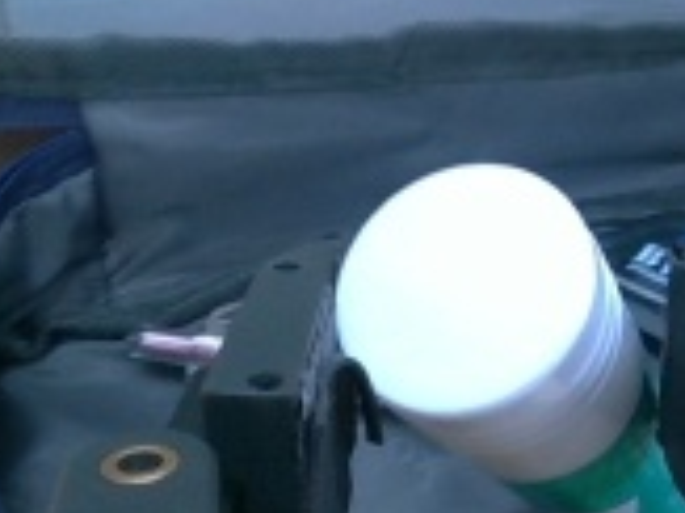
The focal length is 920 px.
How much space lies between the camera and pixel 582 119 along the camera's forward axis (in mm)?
202

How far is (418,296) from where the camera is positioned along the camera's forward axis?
0.306ft

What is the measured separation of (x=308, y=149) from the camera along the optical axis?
0.185 meters

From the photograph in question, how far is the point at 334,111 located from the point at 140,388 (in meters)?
0.065

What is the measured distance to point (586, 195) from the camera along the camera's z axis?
214 millimetres

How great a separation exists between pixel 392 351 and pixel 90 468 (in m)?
0.032

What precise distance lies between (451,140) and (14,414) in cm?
10.2

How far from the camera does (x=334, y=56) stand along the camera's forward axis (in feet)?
0.576

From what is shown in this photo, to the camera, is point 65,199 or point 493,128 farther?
point 493,128

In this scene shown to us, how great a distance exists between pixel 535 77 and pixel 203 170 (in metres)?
0.072

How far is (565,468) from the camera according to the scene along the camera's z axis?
0.319 feet

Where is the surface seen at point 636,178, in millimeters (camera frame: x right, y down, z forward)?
(72, -19, 218)

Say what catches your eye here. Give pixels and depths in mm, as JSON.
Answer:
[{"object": "open pouch", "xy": [161, 157], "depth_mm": 174}]

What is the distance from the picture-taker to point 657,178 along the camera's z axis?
0.724ft

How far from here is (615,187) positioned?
21.7cm

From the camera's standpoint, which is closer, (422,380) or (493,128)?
(422,380)

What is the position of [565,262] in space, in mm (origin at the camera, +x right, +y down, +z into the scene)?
(22, 1, 90)
